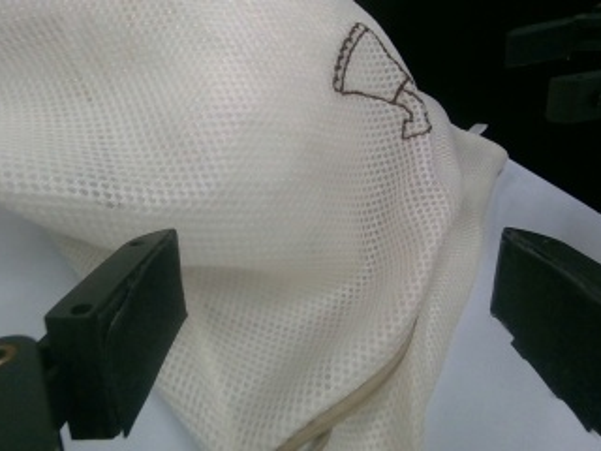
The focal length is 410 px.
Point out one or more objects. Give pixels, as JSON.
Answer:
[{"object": "mesh bag", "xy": [230, 141]}]

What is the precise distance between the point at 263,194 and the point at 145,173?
0.167 feet

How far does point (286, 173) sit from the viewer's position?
19.0cm

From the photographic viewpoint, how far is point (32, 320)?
0.668 feet

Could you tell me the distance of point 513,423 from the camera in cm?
23.6

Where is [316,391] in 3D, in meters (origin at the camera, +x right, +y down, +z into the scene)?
(0.007, 0.072, 0.176)

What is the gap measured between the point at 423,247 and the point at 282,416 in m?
0.106

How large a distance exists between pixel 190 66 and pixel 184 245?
0.274ft

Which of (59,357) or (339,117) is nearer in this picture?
(59,357)

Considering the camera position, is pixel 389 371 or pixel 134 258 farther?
pixel 389 371

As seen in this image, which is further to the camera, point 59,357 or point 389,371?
point 389,371

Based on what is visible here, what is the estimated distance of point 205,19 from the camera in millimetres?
199

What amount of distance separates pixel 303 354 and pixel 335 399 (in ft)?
0.130

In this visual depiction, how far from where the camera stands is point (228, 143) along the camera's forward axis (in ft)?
0.599

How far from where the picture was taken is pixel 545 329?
0.267 feet

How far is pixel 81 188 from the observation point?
16.0 cm

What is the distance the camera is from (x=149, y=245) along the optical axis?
0.288 feet

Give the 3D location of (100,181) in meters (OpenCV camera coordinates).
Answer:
(-0.080, -0.018, 0.163)
